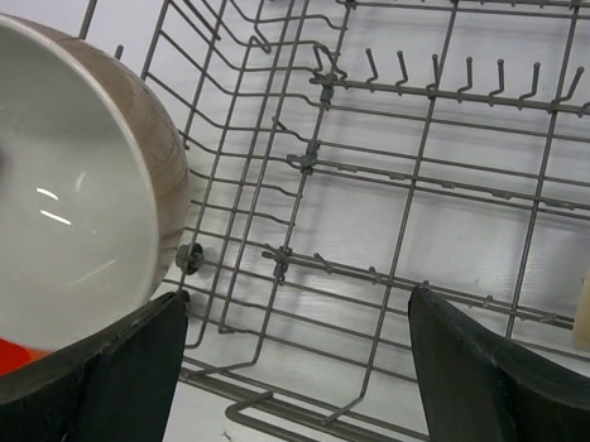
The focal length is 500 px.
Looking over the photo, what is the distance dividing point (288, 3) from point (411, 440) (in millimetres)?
479

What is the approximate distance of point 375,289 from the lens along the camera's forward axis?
476 mm

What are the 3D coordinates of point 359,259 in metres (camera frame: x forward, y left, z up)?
(0.484, -0.063, -0.038)

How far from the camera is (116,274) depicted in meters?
0.192

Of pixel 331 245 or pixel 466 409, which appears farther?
pixel 331 245

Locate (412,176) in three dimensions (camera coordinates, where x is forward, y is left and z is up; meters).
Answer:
(0.470, -0.111, 0.042)

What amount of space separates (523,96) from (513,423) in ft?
1.458

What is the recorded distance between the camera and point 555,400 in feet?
0.211

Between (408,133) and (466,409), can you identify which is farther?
(408,133)

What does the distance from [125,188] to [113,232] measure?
1.9cm

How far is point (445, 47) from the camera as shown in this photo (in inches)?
19.30

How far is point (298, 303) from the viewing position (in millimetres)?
500

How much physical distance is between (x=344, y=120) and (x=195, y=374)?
0.287m

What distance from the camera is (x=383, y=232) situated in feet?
1.582

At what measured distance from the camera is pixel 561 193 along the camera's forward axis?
43.0 centimetres

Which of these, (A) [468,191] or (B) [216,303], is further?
(B) [216,303]

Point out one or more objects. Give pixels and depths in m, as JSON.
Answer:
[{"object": "held bowl", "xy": [47, 179], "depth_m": 0.216}]

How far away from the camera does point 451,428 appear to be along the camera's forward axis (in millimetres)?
103
